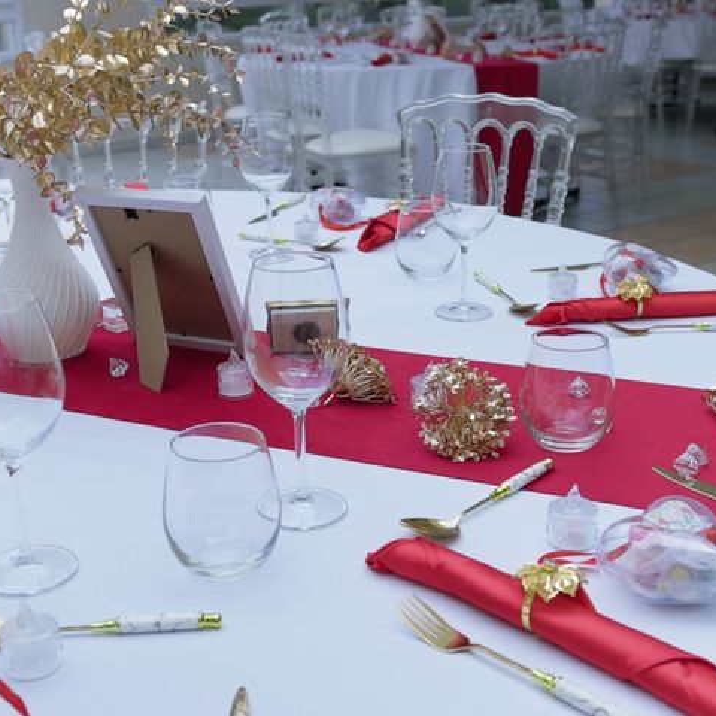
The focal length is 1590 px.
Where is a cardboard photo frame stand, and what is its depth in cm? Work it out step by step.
Position in the image: (164, 272)
Edge pixels: (124, 190), (202, 348)
Apparent size = sqrt((202 - 124)**2 + (348 - 190)**2) = 176 px
Actual size ~ 16.0 cm
Depth = focal length * actual size / apparent size = 1590 * 16.0 / 176 = 144.5 cm
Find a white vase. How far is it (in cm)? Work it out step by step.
Position in the image: (46, 267)
Edge pixels: (5, 160), (81, 351)
Apparent size = sqrt((81 - 5)**2 + (351 - 160)**2) = 206 px
Actual size ~ 18.8 cm
Depth = focal length * actual size / apparent size = 1590 * 18.8 / 206 = 145.1 cm
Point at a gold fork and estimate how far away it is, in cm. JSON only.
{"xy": [691, 327], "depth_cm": 155.6}
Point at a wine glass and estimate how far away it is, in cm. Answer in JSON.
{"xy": [6, 412], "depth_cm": 114.6}
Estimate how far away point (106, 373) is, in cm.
147.5
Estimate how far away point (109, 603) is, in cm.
113.5
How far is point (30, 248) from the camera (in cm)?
145.0
